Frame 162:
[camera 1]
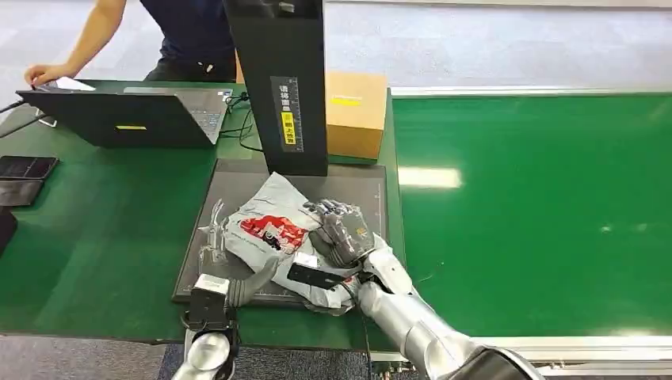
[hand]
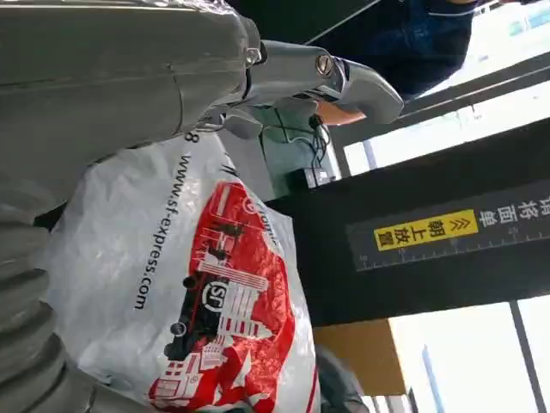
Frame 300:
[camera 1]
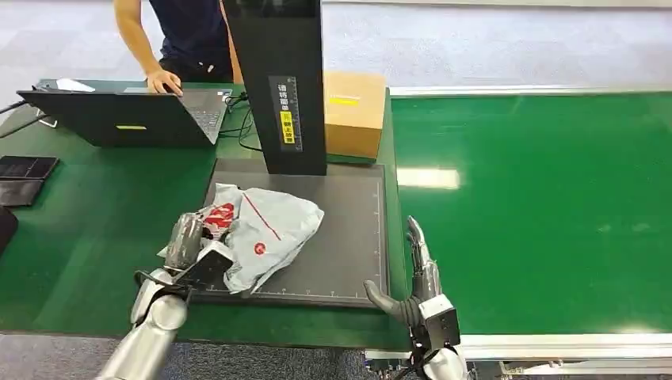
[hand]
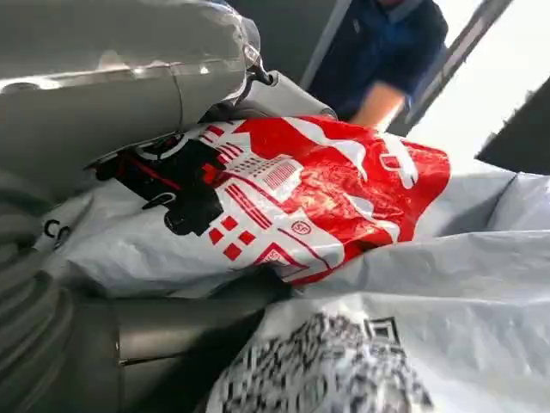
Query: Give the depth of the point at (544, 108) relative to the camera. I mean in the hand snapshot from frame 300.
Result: roughly 0.25 metres
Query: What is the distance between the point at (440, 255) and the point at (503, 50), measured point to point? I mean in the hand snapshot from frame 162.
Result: roughly 3.40 metres
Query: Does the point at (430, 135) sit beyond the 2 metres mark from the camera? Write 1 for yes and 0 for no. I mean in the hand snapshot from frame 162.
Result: 1
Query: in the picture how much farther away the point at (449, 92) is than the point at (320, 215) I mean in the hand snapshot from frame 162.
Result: roughly 2.72 metres
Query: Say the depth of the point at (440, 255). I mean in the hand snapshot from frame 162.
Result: roughly 0.35 metres
